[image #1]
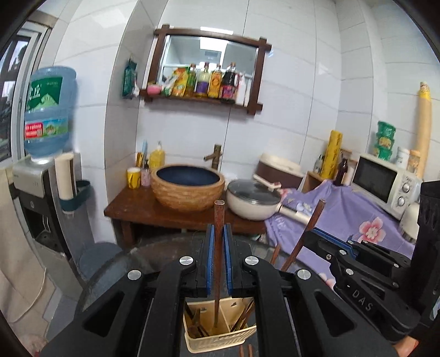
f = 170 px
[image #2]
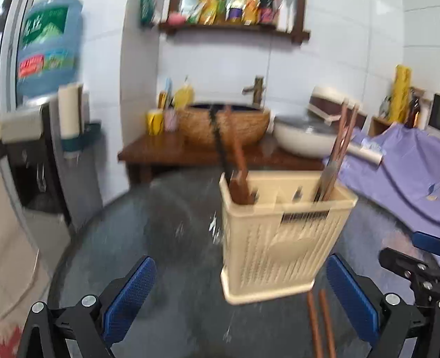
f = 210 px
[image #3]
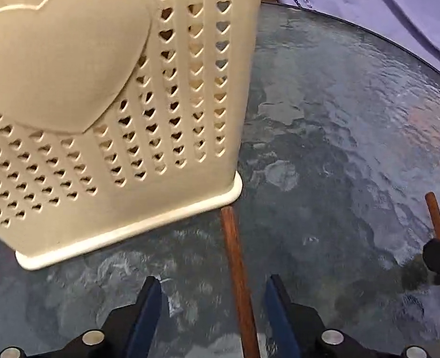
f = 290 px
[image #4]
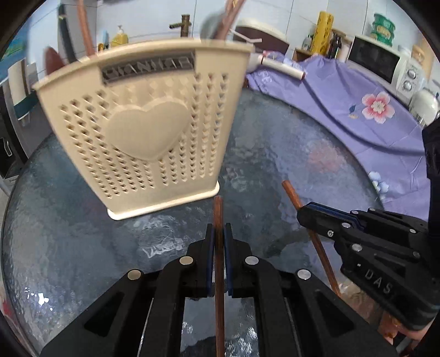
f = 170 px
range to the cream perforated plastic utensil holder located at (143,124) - 9 centimeters.
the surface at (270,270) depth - 7 centimeters.
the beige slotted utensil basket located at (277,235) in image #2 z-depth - 20 centimeters.
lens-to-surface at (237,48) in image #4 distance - 8 centimeters.
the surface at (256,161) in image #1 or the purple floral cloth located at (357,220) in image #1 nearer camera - The purple floral cloth located at (357,220) in image #1.
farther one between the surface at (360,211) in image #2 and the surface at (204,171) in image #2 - The surface at (204,171) in image #2.
